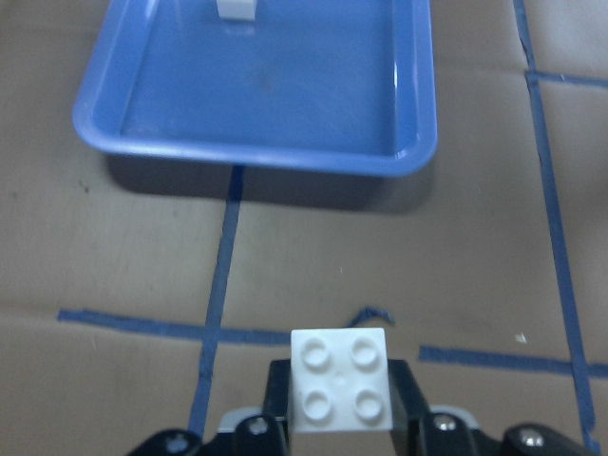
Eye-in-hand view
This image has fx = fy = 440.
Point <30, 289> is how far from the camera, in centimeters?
29.8
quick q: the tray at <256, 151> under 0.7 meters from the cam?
yes
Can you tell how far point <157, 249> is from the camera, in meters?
0.311
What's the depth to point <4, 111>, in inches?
14.1
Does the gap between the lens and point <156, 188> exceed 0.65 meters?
no
